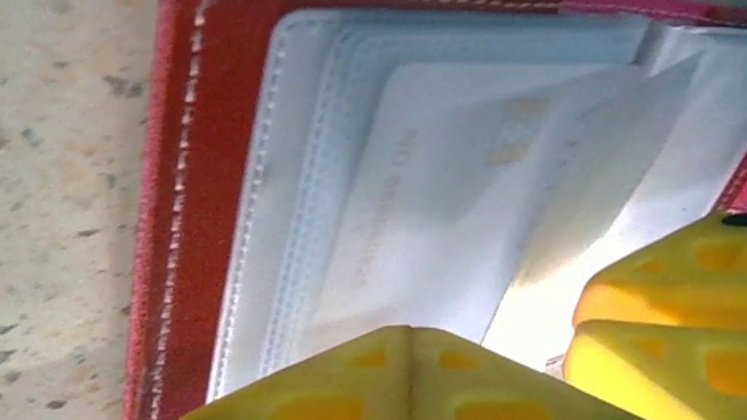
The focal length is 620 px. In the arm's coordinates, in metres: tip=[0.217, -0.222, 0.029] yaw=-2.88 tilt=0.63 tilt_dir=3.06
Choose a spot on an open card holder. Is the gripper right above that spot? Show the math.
Open card holder: pixel (212, 151)
Going straight down, the gripper lands at: (365, 301)
Gap right in the picture ~ -0.017 m
Gap up in the picture ~ 0.039 m
Picture right, in the arm's axes = (cos(yaw), sin(yaw)) = (cos(-2.88), sin(-2.88)) = (-0.966, -0.259)
Picture up, in the arm's axes = (-sin(yaw), cos(yaw)) = (0.259, -0.966)
Move = gap right * picture right + gap up * picture up = -0.017 * (-0.966, -0.259) + 0.039 * (0.259, -0.966) = (0.027, -0.033) m
Goal = tip + move = (0.217, -0.222) + (0.027, -0.033) = (0.244, -0.255) m
Length of the move = sqrt(0.027**2 + (-0.033)**2) = 0.043 m
Lined up (within 0.02 m)? 0.043 >= 0.02, so no
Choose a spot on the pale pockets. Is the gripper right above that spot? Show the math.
Pale pockets: pixel (299, 231)
Going straight down, the gripper lands at: (365, 301)
Gap right in the picture ~ -0.008 m
Gap up in the picture ~ 0.021 m
Picture right, in the arm's axes = (cos(yaw), sin(yaw)) = (cos(-2.88), sin(-2.88)) = (-0.966, -0.259)
Picture up, in the arm's axes = (-sin(yaw), cos(yaw)) = (0.259, -0.966)
Move = gap right * picture right + gap up * picture up = -0.008 * (-0.966, -0.259) + 0.021 * (0.259, -0.966) = (0.013, -0.018) m
Goal = tip + move = (0.217, -0.222) + (0.013, -0.018) = (0.230, -0.240) m
Length of the move = sqrt(0.013**2 + (-0.018)**2) = 0.022 m
Lined up (within 0.02 m)? 0.022 >= 0.02, so no
